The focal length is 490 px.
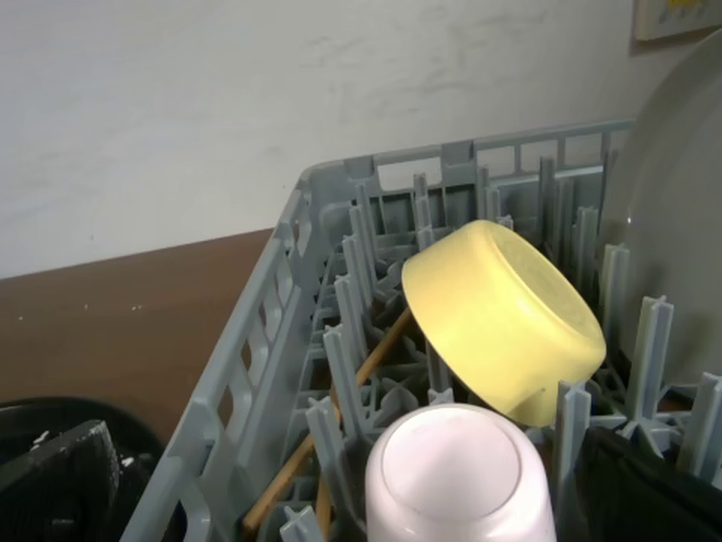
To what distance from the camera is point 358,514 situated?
9.75 inches

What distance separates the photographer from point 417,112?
0.577 metres

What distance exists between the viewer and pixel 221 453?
22.3cm

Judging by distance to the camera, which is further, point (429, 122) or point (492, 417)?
point (429, 122)

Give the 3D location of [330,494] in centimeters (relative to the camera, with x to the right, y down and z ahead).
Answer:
(-1.5, 10.7, 23.2)

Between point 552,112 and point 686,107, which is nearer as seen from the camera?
point 686,107

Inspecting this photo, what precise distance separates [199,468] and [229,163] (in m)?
0.451

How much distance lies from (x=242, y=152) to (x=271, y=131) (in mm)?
44

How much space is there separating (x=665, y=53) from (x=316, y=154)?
41.7 cm

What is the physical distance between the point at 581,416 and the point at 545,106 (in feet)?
1.567

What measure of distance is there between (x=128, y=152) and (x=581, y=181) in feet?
1.631

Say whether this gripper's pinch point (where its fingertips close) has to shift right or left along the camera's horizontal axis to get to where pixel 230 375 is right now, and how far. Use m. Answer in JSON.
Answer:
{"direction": "left", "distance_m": 0.062}

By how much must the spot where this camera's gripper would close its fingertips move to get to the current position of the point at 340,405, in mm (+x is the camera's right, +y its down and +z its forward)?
(-8, 42, 183)

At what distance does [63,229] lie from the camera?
2.022 feet

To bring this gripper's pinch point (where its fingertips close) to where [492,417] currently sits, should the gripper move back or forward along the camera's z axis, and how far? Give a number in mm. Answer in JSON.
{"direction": "forward", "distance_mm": 78}

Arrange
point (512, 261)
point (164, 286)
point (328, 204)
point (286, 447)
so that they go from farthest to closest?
point (164, 286)
point (328, 204)
point (286, 447)
point (512, 261)

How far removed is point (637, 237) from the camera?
0.333 m

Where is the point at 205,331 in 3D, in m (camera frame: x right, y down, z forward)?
(-0.146, 0.057, 0.453)

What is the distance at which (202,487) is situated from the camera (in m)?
0.201

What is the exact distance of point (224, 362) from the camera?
9.48 inches

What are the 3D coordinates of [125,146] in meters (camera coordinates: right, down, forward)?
(-0.283, -0.149, 0.572)

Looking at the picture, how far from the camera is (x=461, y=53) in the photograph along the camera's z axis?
55.0cm

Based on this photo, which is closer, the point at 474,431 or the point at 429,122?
the point at 474,431

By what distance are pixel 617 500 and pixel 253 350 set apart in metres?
0.221

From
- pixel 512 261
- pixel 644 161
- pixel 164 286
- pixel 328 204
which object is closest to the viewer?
pixel 512 261

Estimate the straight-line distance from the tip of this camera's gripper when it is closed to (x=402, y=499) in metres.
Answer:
0.070

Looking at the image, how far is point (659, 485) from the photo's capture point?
0.238 ft
